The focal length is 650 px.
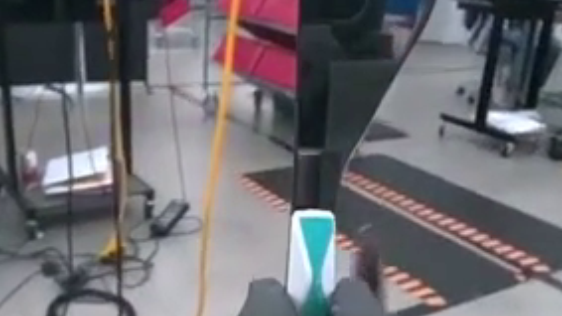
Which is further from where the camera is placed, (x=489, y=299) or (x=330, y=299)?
(x=489, y=299)

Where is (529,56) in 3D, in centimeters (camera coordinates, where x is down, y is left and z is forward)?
(-58.6, -144.7, 384.8)

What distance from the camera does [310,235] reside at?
0.103 meters

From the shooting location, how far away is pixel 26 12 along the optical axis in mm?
2334

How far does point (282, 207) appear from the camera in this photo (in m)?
2.870

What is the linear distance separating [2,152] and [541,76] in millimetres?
3004

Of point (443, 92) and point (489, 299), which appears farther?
point (443, 92)

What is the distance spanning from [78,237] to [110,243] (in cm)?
13.9

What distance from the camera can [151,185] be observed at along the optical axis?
2873 mm

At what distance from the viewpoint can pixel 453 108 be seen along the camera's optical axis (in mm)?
4494

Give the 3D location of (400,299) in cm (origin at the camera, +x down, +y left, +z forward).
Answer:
(48.0, -40.3, 217.2)

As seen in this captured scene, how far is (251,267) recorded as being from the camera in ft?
7.642

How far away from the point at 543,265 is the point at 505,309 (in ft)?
1.343

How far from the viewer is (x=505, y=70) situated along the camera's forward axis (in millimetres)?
3981

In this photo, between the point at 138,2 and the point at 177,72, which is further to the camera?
the point at 177,72

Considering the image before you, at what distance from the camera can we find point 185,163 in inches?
126.78

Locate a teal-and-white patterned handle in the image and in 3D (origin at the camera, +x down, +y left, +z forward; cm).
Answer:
[310, 295], at (2.1, -0.4, 9.7)

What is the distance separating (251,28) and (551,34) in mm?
1708
